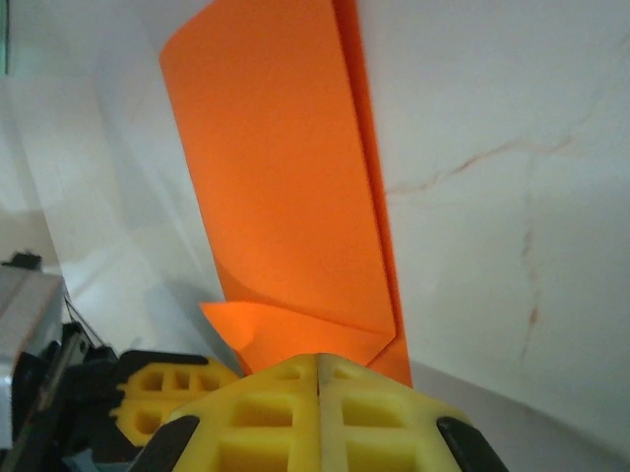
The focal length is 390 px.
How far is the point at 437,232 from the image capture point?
9.0 cm

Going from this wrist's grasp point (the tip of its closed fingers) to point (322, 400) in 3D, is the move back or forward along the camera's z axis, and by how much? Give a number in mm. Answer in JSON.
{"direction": "back", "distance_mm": 25}

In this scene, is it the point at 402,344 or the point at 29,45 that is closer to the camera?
the point at 402,344

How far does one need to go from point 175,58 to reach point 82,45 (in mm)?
133

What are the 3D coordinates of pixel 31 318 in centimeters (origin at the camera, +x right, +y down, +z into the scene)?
(-9.1, 2.7, 12.4)

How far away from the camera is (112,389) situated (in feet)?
0.521

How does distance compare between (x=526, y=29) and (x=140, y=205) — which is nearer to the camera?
(x=526, y=29)

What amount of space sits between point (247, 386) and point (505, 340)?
57 mm

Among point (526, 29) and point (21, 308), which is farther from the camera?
point (21, 308)

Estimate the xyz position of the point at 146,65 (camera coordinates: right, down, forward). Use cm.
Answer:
(-7.9, -8.1, 18.1)

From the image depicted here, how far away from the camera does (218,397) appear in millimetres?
70

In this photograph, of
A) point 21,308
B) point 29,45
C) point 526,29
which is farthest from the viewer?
point 29,45

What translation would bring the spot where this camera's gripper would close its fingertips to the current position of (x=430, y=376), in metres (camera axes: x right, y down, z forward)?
(0.030, 0.004, 0.010)

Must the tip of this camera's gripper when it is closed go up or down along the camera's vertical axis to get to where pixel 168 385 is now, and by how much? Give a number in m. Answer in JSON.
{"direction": "down", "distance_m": 0.032}

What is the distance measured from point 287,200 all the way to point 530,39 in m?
0.080

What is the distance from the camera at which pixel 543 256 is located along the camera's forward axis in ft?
0.244

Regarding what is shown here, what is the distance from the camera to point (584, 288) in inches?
2.79

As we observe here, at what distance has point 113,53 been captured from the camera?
0.207 m

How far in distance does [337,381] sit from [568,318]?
0.047 m

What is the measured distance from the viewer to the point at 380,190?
0.327 feet

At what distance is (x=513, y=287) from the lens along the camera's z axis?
0.081 metres

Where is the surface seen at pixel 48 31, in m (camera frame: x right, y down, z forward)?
(-0.200, -0.155, 0.290)

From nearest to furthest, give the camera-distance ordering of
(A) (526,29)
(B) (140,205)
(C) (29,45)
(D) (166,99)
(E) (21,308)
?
(A) (526,29), (E) (21,308), (D) (166,99), (B) (140,205), (C) (29,45)

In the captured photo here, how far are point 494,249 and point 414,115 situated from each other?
3.4 cm

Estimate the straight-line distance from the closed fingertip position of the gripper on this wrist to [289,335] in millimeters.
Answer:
55

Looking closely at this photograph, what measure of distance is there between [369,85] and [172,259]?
6.69 inches

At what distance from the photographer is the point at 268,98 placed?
12.1cm
